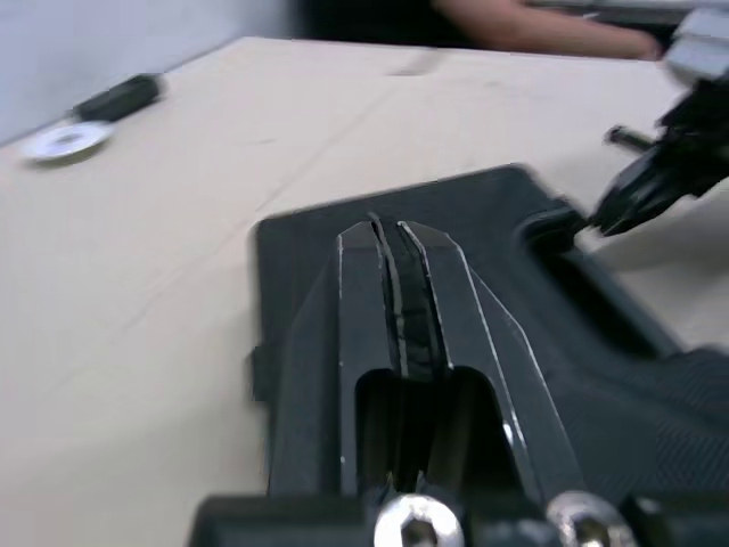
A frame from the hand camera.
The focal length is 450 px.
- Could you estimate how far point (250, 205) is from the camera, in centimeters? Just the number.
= 38.3
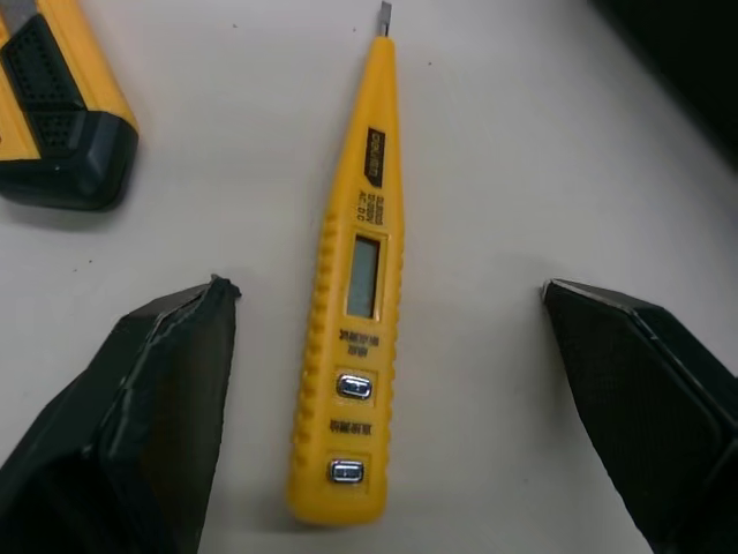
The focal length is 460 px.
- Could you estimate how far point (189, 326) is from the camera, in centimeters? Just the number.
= 7.0
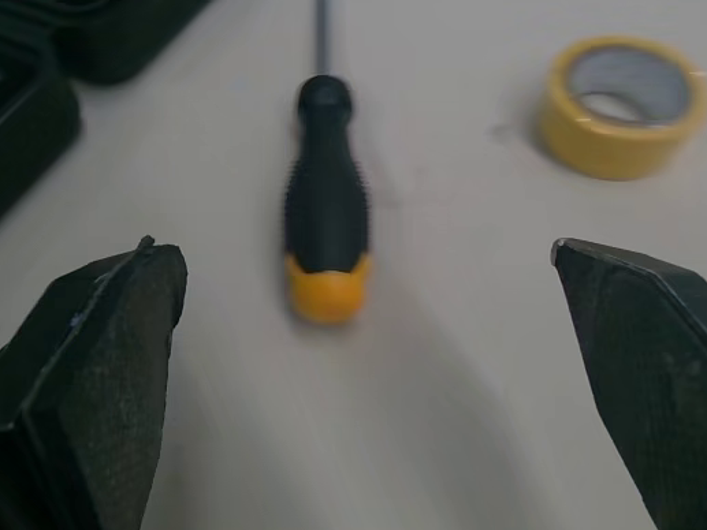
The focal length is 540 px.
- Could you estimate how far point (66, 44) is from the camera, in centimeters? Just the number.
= 19.4
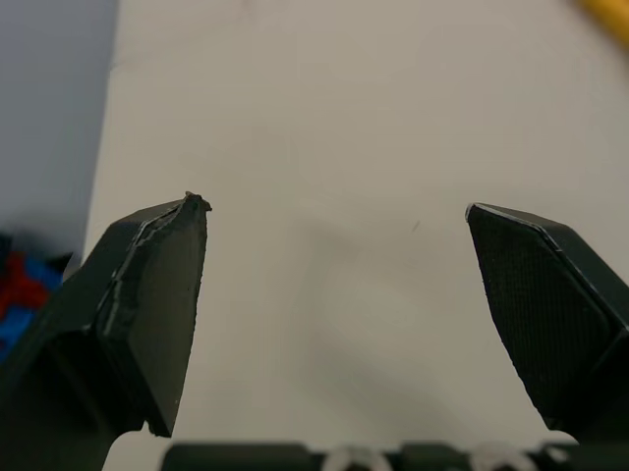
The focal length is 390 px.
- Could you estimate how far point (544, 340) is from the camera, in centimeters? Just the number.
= 7.0
